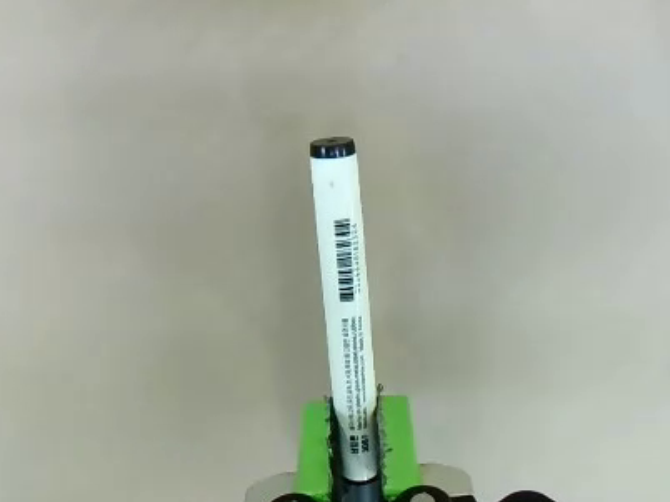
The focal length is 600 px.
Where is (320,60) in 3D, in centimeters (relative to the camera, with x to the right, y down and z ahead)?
(-0.3, -4.9, 15.1)

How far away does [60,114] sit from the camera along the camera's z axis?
0.15 m

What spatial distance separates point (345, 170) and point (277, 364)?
0.284ft

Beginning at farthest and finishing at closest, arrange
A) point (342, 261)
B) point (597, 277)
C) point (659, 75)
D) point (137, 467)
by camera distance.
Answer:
point (137, 467) > point (597, 277) > point (659, 75) > point (342, 261)

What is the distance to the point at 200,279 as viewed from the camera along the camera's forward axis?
0.18 meters

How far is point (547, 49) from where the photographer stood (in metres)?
0.15

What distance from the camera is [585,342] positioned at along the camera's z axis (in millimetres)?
188

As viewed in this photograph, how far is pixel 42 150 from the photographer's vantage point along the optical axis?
15.8 centimetres

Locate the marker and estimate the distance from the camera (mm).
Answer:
[342, 289], 130 mm

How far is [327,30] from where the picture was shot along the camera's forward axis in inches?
5.83

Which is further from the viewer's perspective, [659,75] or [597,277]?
[597,277]

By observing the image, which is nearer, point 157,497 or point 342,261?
point 342,261

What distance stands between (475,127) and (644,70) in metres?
0.05

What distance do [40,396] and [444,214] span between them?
15.0 centimetres

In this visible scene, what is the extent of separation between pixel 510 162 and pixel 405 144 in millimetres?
31

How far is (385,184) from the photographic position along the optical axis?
0.542 feet

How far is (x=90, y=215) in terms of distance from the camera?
166mm

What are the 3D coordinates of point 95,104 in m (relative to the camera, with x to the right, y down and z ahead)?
(-0.065, -0.041, 0.154)
